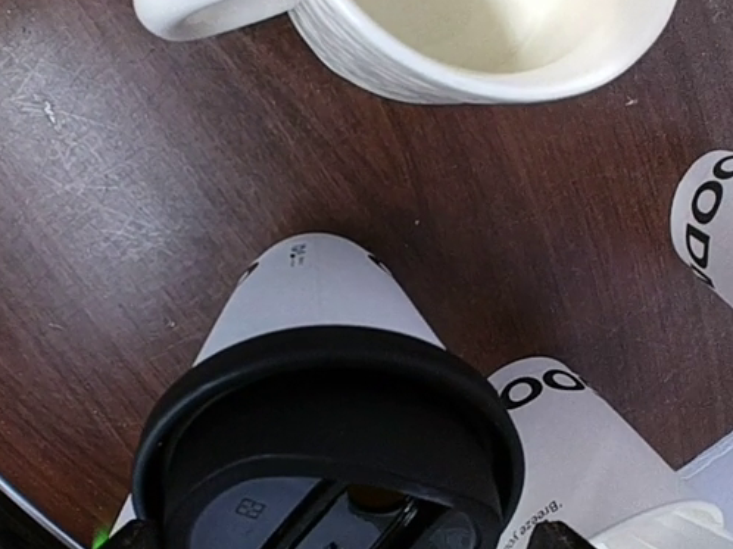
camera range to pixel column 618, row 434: 16 cm
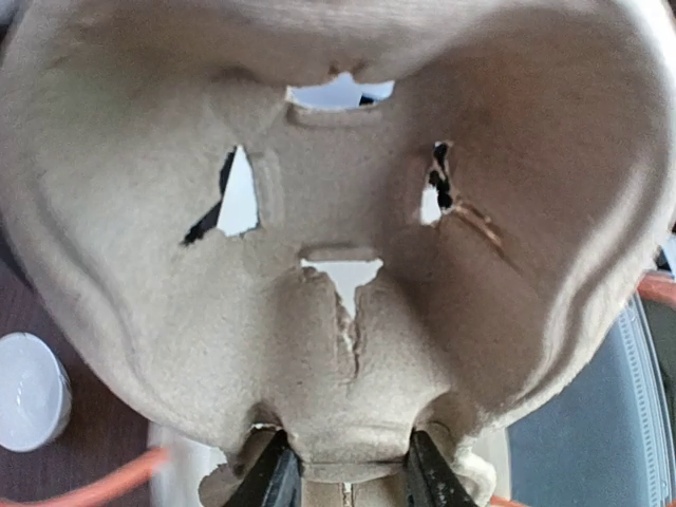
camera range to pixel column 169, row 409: 7 cm
